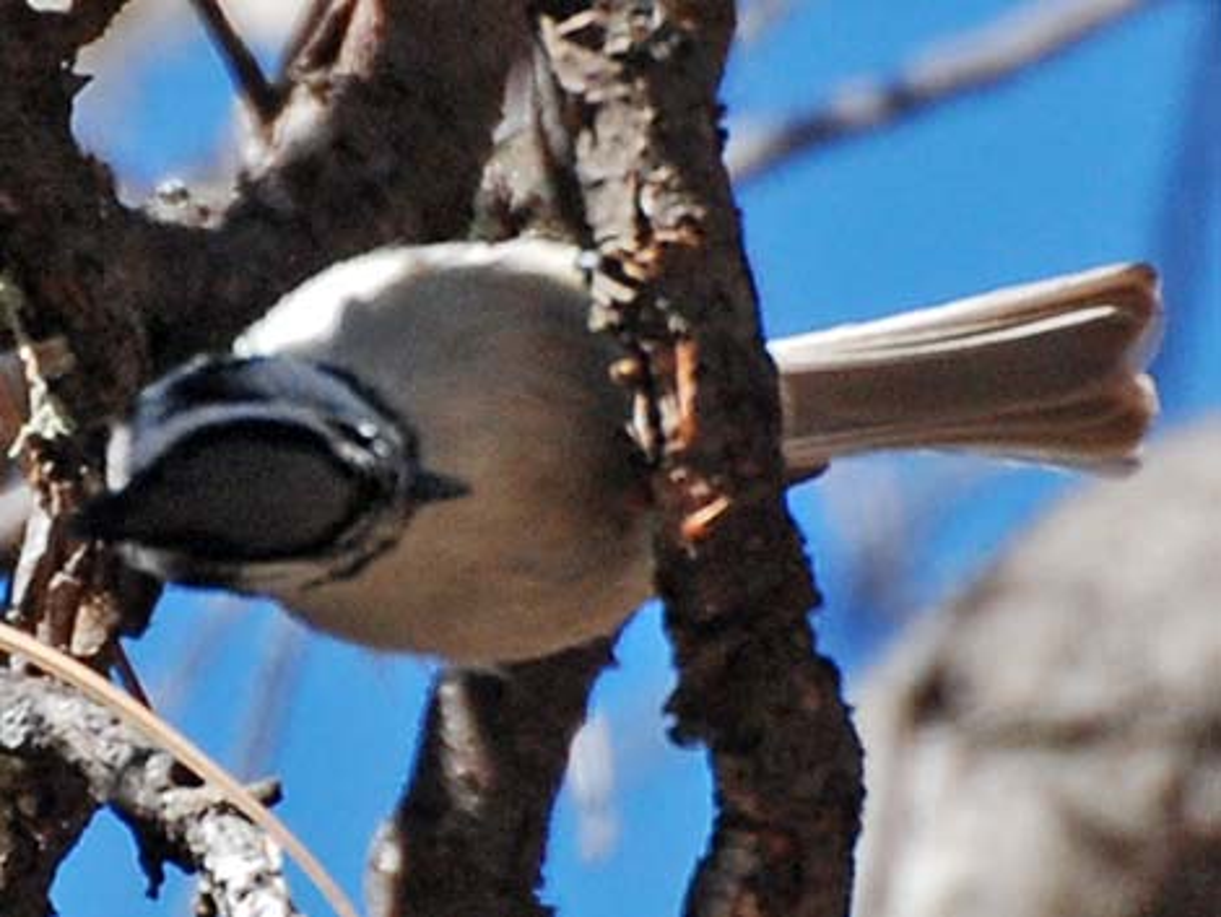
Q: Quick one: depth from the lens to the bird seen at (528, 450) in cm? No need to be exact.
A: 51 centimeters
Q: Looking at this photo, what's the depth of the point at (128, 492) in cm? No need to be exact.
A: 47 centimeters
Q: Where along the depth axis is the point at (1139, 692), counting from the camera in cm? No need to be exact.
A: 58 centimeters
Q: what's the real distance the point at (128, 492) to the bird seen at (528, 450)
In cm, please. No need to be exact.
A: 6 centimeters
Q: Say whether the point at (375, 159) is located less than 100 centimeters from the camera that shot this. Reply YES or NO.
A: YES
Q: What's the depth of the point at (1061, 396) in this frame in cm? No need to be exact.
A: 59 centimeters
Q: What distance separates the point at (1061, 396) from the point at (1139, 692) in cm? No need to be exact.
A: 4 centimeters
